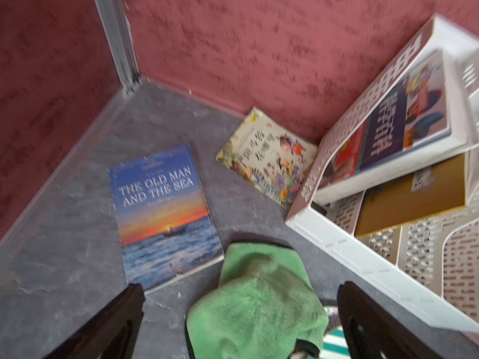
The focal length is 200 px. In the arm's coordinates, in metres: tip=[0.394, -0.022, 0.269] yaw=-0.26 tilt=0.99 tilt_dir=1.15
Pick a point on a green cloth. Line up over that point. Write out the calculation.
Green cloth: at (262, 310)
Going straight down, the gripper lands at: (201, 295)
Offset right in the image ≈ 0.080 m
Offset up in the image ≈ -0.018 m
Image right, in the arm's axes = (cos(yaw), sin(yaw)) = (cos(-0.26), sin(-0.26)) = (0.966, -0.257)
Image up, in the arm's axes = (-sin(yaw), cos(yaw)) = (0.257, 0.966)
Move = offset right × image right + offset up × image up = 0.080 × (0.966, -0.257) + (-0.018) × (0.257, 0.966) = (0.073, -0.038) m
Target = tip + move = (0.394, -0.022) + (0.073, -0.038) = (0.467, -0.060) m
Distance to move = √(0.073² + (-0.038)²) = 0.082 m
Lined up already (within 0.02 m)? 0.082 ≥ 0.02, so no
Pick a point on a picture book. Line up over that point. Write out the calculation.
Picture book: at (168, 232)
Going straight down, the gripper lands at: (201, 295)
Offset right in the image ≈ -0.064 m
Offset up in the image ≈ 0.085 m
Image right, in the arm's axes = (cos(yaw), sin(yaw)) = (cos(-0.26), sin(-0.26)) = (0.966, -0.257)
Image up, in the arm's axes = (-sin(yaw), cos(yaw)) = (0.257, 0.966)
Move = offset right × image right + offset up × image up = -0.064 × (0.966, -0.257) + 0.085 × (0.257, 0.966) = (-0.040, 0.099) m
Target = tip + move = (0.394, -0.022) + (-0.040, 0.099) = (0.354, 0.077) m
Distance to move = √((-0.040)² + 0.099²) = 0.107 m
Lined up already (within 0.02 m)? 0.107 ≥ 0.02, so no
